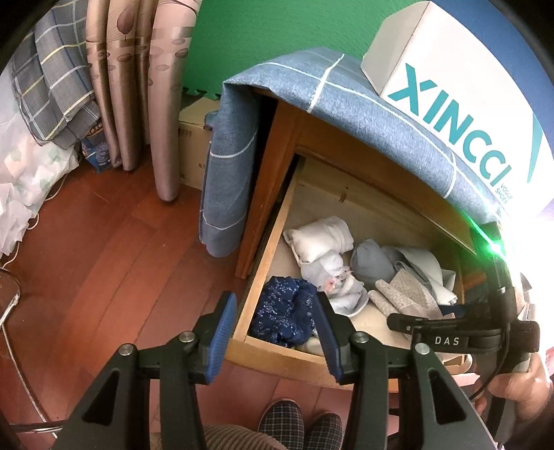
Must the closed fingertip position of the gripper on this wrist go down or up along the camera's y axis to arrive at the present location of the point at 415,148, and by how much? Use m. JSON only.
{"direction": "up", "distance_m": 0.091}

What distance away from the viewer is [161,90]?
0.954 ft

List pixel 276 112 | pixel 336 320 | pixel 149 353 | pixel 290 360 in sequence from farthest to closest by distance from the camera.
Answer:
pixel 276 112 > pixel 290 360 > pixel 336 320 > pixel 149 353

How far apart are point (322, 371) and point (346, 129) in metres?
0.149

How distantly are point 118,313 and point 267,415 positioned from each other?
422 millimetres

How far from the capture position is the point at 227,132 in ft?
0.469

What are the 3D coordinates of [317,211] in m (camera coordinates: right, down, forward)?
(0.071, -0.044, 0.345)

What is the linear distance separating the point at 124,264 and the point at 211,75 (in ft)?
1.940

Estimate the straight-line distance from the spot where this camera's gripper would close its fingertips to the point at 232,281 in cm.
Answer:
40.5

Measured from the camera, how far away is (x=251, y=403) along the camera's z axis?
37.9cm

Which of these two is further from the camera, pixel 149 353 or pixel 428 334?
pixel 428 334

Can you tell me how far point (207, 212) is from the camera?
250 mm

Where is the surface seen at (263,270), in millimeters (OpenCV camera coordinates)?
(-11, 32, 204)

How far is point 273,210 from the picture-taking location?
0.294 m

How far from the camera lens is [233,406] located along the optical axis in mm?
367

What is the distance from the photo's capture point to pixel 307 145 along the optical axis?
0.641 ft

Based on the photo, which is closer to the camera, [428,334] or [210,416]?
[428,334]

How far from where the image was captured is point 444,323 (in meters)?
0.117

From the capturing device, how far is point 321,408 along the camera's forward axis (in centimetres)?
39.9

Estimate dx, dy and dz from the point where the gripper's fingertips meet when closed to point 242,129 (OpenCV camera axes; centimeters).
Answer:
(-2.5, -12.1, 2.2)

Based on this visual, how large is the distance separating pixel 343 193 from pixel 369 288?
17.4 cm

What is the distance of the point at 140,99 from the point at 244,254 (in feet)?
1.925

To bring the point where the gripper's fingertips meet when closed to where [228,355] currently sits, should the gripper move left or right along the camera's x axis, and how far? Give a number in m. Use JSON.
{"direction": "left", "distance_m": 0.027}

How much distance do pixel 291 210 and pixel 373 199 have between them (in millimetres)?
155

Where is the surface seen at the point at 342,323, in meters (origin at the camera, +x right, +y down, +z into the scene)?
(0.031, 0.039, 0.087)

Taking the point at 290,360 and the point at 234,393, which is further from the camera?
the point at 234,393

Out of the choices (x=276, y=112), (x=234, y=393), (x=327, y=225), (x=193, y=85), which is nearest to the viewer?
(x=276, y=112)
